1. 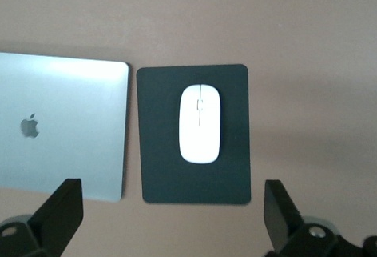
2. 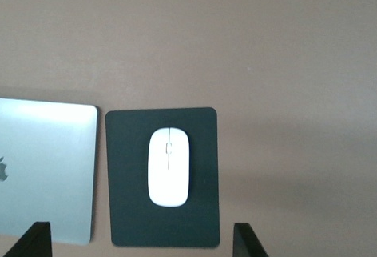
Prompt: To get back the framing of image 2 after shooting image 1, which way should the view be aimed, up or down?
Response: Up

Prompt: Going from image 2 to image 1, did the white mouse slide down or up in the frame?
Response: Up

